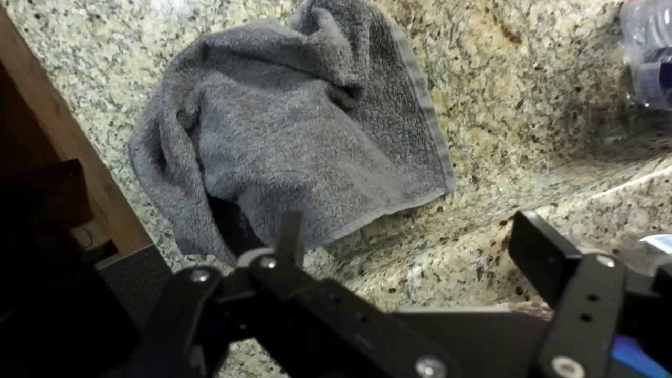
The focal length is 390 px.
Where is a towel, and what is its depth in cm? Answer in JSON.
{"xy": [315, 142], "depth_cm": 34.0}
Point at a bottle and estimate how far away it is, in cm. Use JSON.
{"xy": [651, 249], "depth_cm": 33.0}
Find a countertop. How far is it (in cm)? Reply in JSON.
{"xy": [451, 270], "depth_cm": 38.1}
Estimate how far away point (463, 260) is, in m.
0.38
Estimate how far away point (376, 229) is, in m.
0.50
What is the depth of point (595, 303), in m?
0.09
